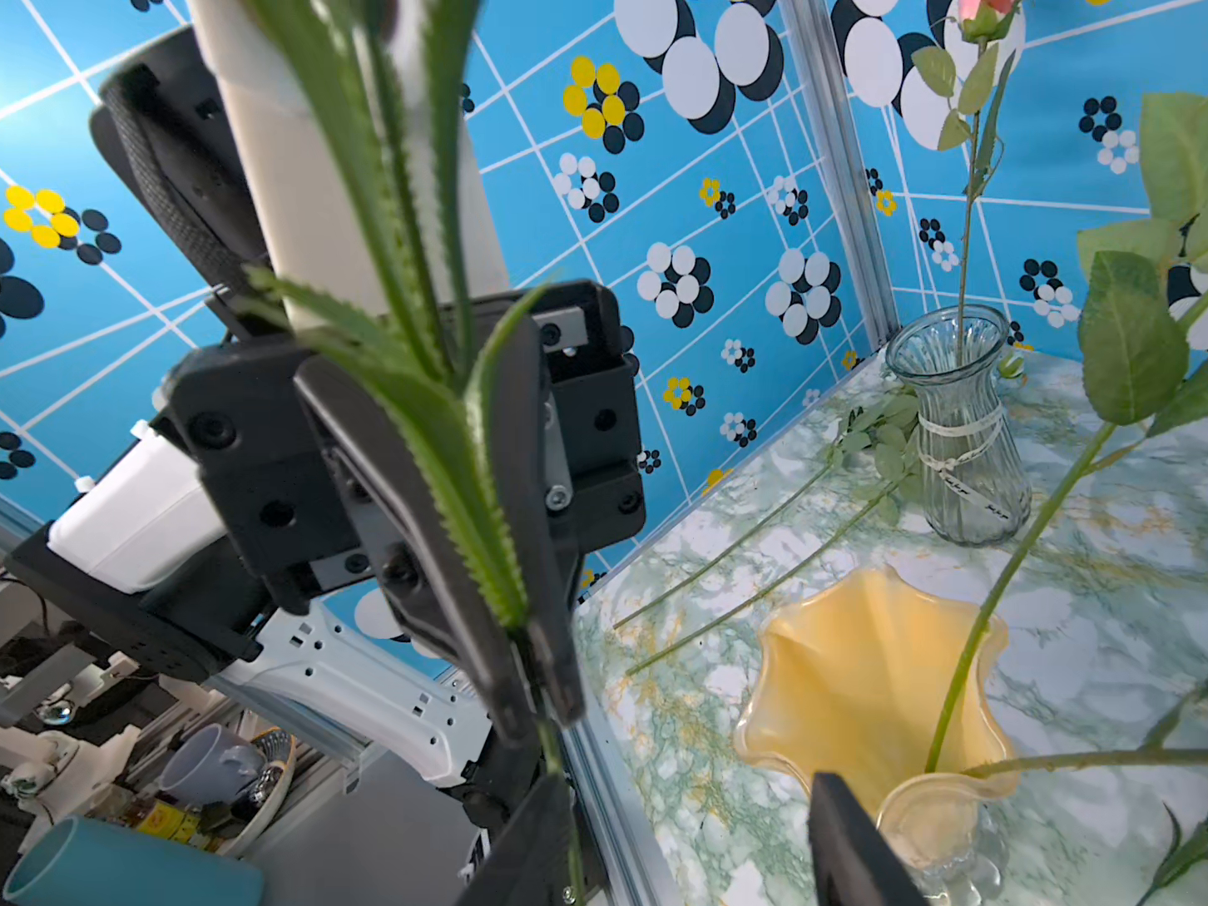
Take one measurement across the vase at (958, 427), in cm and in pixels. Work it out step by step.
Actual size ≈ 22.1 cm
Opposite edges: (941, 309), (976, 545)
Size in pixels = √((976 − 941)² + (545 − 309)²) = 239 px
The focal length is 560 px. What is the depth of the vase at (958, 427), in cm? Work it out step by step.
Distance = focal length × actual size ÷ size in pixels = 560 × 22.1 ÷ 239 = 51.8 cm
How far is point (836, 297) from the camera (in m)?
0.89
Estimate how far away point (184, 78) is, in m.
0.15
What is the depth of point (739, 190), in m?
0.76
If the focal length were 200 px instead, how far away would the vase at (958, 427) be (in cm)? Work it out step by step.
Distance = focal length × actual size ÷ size in pixels = 200 × 22.1 ÷ 239 = 18.5 cm
